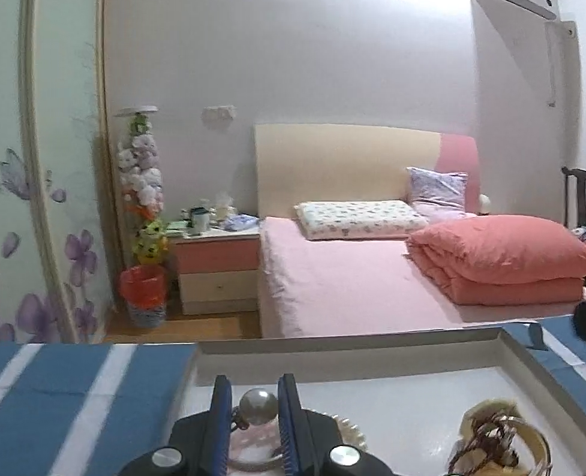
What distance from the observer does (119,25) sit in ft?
5.92

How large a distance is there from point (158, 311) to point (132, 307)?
5.55 inches

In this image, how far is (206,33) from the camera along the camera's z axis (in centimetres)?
191.3

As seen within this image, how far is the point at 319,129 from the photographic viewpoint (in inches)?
82.71

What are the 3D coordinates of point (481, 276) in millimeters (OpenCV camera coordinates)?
(622, 103, 1100)

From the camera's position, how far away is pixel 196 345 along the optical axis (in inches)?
12.51

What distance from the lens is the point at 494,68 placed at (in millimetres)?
2176

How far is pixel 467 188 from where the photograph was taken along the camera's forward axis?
7.393ft

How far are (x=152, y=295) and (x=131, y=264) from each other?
44.9cm

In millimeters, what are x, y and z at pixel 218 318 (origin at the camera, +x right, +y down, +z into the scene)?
(-404, 430, 1934)

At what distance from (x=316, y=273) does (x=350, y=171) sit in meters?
0.96

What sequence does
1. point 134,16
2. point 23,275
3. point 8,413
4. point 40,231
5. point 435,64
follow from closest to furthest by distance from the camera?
1. point 8,413
2. point 23,275
3. point 40,231
4. point 134,16
5. point 435,64

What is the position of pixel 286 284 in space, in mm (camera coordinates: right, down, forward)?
(-23, 166, 1321)

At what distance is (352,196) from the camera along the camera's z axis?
86.35 inches

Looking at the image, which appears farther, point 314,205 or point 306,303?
point 314,205

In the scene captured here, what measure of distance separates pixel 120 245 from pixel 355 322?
63.77 inches

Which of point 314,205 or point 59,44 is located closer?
point 59,44

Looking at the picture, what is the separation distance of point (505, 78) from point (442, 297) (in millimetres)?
2010

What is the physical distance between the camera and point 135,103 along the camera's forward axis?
1.95 m

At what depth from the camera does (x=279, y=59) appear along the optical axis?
2.02 metres

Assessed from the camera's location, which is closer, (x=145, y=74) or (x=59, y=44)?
(x=59, y=44)

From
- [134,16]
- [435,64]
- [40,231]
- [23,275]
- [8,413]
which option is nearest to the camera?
[8,413]

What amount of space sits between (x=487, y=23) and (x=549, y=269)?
2026 millimetres
